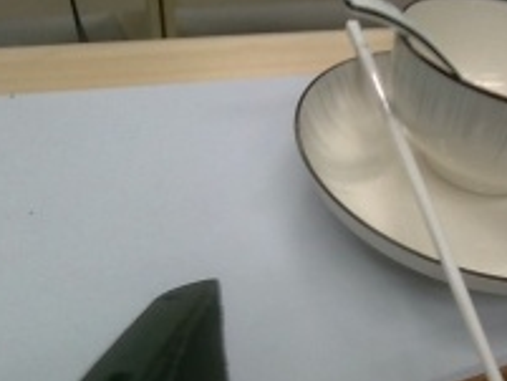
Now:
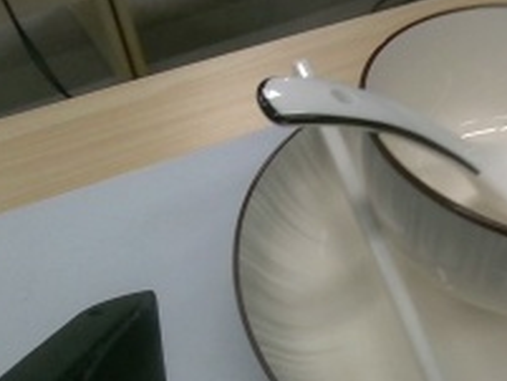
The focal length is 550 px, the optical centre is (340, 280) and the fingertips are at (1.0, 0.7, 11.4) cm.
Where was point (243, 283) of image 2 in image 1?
[303, 139]
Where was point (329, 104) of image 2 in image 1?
[382, 6]
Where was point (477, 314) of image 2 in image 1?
[454, 187]
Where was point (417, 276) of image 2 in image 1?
[422, 156]
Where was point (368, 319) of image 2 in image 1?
[373, 185]
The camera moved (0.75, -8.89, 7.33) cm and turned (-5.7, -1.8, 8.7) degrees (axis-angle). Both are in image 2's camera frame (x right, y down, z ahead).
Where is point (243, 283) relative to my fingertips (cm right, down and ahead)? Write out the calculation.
Match in image 1: (303, 139)
Lens distortion: small
Corrected for the turn = (303, 139) rotated by (5.7, 1.8, -8.7) degrees = (294, 86)
Parallax in y = 86 − 283 = -197 px
Pixels from centre = 86 − 280 = -194 px
Depth = (focal length × move down − pixels from centre × move ahead) / parallax = (550 × (-8.89) − (-194) × 7.33) / (-197) = (-4889.5 − (-1422.02)) / (-197) = -3467.48 / (-197) = 17.6 cm
Right of the camera = (x − centre x) × depth / focal length = (243 − 340) × 17.6 / 550 = -3.1 cm
Down from the camera = (y − centre y) × depth / focal length = (283 − 280) × 17.6 / 550 = 0.1 cm
Offset = (right, down, depth) − fingertips = (-3.1, 0.1, 17.6) − (1.0, 0.7, 11.4) = (-4.1, -0.6, 6.2) cm
Between the fingers? no
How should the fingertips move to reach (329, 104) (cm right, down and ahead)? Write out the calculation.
Match in image 1: (382, 6)
Lens distortion: small
Corrected for the turn = (382, 6) rotated by (5.7, 1.8, -8.7) degrees = (354, -71)
Parallax in y = -71 − 104 = -175 px
Pixels from centre = -71 − 280 = -351 px
Depth = (focal length × move down − pixels from centre × move ahead) / parallax = (550 × (-8.89) − (-351) × 7.33) / (-175) = (-4889.5 − (-2572.83)) / (-175) = -2316.67 / (-175) = 13.2 cm
Right of the camera = (x − centre x) × depth / focal length = (329 − 340) × 13.2 / 550 = -0.3 cm
Down from the camera = (y − centre y) × depth / focal length = (104 − 280) × 13.2 / 550 = -4.2 cm
Offset = (right, down, depth) − fingertips = (-0.3, -4.2, 13.2) − (1.0, 0.7, 11.4) = (-1.3, -4.9, 1.8) cm
Between the fingers? no
